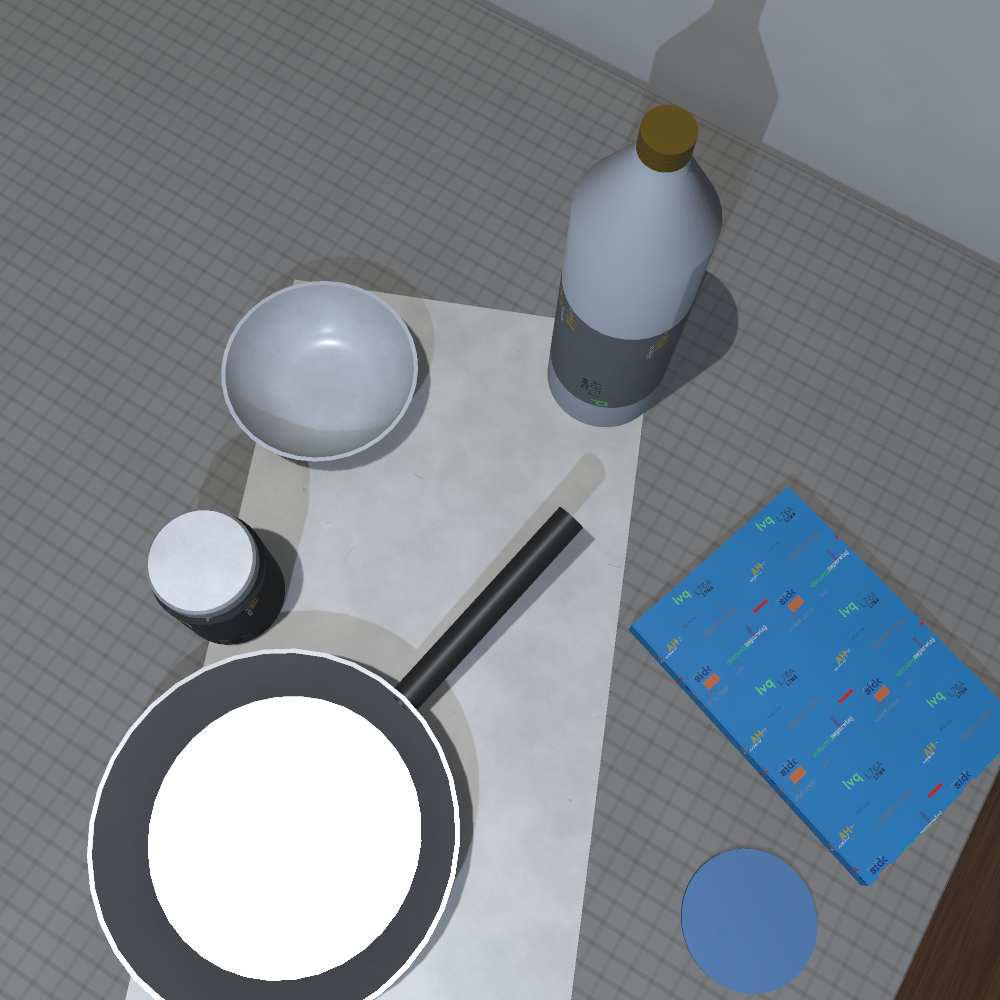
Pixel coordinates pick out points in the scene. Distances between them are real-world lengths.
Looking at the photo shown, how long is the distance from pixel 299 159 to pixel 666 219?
42.7 cm

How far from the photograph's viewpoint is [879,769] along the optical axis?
0.759 metres

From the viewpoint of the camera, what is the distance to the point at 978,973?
1012 millimetres

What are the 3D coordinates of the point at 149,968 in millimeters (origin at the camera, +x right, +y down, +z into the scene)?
(-222, 296, 697)

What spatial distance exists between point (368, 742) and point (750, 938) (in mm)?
290

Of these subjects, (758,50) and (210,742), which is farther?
(758,50)

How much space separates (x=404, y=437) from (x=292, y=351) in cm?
11.2

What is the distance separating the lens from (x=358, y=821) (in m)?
0.756

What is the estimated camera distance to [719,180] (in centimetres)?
91.8

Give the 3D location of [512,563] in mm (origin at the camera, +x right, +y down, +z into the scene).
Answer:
(9, 43, 751)

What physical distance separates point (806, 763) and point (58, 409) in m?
0.611

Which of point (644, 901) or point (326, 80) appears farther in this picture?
point (326, 80)

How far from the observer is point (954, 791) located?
0.756 metres

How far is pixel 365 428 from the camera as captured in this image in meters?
0.835

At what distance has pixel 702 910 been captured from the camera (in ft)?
2.441

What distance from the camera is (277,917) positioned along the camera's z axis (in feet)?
2.418

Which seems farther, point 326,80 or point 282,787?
point 326,80
